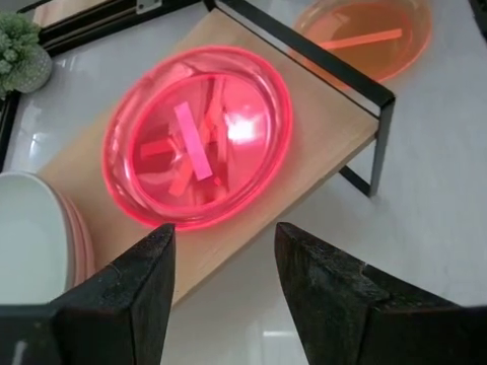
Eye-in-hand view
Distance between end-effector fingertips and the pink plate located at (198, 137)? Answer in a sentence.

Measured from the fingertips, the pink plate located at (198, 137) is 166 millimeters away.

